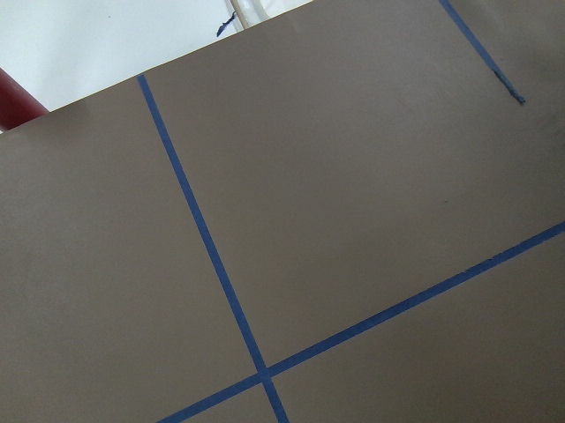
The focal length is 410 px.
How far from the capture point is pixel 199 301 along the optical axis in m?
0.443

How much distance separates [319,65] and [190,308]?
334 millimetres

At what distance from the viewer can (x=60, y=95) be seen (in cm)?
64.5

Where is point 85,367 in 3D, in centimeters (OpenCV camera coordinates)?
(-20.7, 16.2, 43.0)

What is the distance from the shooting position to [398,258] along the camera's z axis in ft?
1.456

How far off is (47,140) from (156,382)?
0.324 m

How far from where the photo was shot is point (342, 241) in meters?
0.453

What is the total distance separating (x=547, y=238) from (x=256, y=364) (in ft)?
1.109

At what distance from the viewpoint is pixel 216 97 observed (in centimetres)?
51.5

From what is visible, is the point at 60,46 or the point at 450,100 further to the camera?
the point at 60,46

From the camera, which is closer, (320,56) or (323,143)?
(323,143)

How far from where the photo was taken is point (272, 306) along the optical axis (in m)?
0.437

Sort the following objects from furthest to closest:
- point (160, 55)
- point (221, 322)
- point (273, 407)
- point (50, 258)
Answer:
point (160, 55) → point (50, 258) → point (221, 322) → point (273, 407)

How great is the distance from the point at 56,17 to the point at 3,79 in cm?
26.4

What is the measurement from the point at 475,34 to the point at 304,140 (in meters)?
0.262

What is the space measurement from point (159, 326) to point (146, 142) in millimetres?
221

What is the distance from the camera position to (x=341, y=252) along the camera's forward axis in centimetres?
44.9

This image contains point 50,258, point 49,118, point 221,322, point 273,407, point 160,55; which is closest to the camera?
point 273,407

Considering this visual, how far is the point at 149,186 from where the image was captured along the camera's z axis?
48.5 cm

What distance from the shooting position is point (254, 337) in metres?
0.429

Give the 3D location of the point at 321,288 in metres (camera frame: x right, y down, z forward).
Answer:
(0.042, 0.080, 0.439)

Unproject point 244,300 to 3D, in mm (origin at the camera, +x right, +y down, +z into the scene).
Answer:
(-41, 93, 440)

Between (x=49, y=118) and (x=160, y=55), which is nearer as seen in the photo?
(x=49, y=118)
